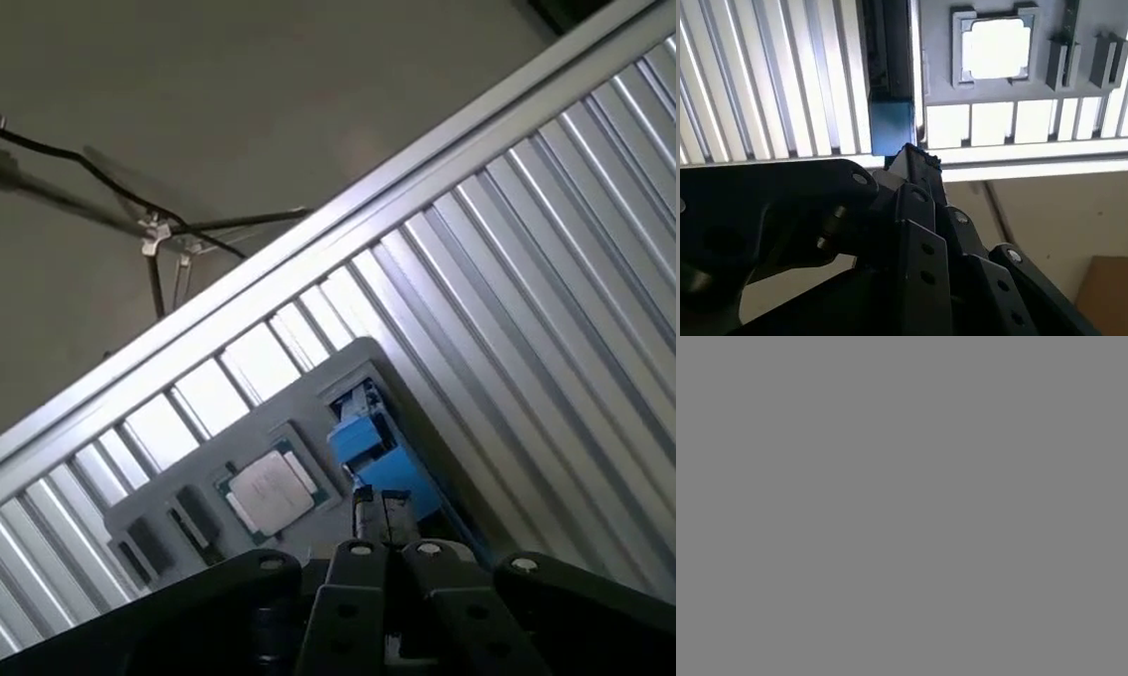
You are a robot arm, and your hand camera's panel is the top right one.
Is the spot at pixel [701, 130] in front of the disk @ [891, 127], as seen from the camera?
Nope.

What's the 3D distance the disk @ [891, 127] to the spot at pixel [1080, 230]? (in mm)
~1429 millimetres.

I want the one farther from the camera, the spot at pixel [1080, 230] or the spot at pixel [770, 150].
The spot at pixel [1080, 230].

Please report the distance between the lens and the spot at pixel [859, 69]. (in mm)
~325 millimetres.

